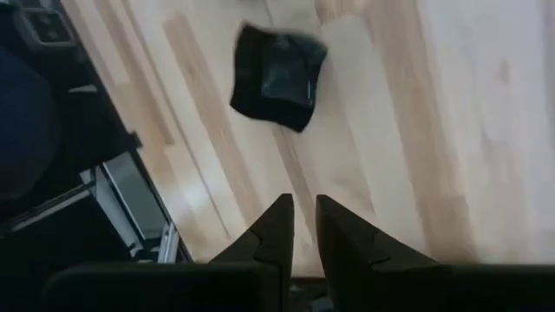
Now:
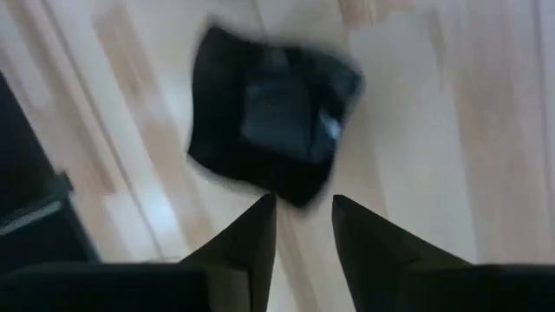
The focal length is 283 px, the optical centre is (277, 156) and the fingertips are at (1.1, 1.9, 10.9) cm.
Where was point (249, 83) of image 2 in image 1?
[268, 58]
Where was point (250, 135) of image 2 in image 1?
[267, 92]
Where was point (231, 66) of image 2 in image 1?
[256, 50]
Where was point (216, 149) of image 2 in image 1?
[247, 102]
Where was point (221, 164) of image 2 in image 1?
[250, 110]
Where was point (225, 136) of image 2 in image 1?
[253, 91]
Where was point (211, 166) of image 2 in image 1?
[243, 112]
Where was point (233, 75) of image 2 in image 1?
[259, 55]
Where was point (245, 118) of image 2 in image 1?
[265, 79]
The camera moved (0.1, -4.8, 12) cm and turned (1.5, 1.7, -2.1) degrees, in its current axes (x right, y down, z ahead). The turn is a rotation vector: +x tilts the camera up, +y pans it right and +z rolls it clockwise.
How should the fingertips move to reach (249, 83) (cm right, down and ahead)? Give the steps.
Match in image 1: (268, 58)
Lens distortion: small, but the point shifts too little to triangulate reliably
Estimated depth ≈ 14.9 cm
Right of the camera = (x - centre x) * depth / focal length = (249 - 277) * 14.9 / 283 = -1.5 cm
Down from the camera = (y - centre y) * depth / focal length = (83 - 156) * 14.9 / 283 = -3.8 cm
From the fingertips = (right, down, depth) - fingertips = (-1.5, -3.8, 14.9) - (1.1, 1.9, 10.9) = (-2.6, -5.7, 4.0) cm
Between the fingers? no
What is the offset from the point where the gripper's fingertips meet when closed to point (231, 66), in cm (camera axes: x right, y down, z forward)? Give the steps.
Match in image 1: (256, 50)
Lens distortion: small
Corrected for the turn = (256, 50) rotated by (-1.5, -1.7, 2.1) degrees = (252, 57)
Parallax in x = 252 - 231 = 21 px
Pixels from centre = 252 - 277 = -25 px
Depth = (focal length * move right - pixels from centre * move ahead) / parallax = (283 * 0.1 - (-25) * 12) / 21 = (28.3 - (-300)) / 21 = 328.3 / 21 = 15.6 cm
Right of the camera = (x - centre x) * depth / focal length = (231 - 277) * 15.6 / 283 = -2.5 cm
Down from the camera = (y - centre y) * depth / focal length = (66 - 156) * 15.6 / 283 = -5.0 cm
From the fingertips = (right, down, depth) - fingertips = (-2.5, -5.0, 15.6) - (1.1, 1.9, 10.9) = (-3.6, -6.9, 4.7) cm
Between the fingers? no
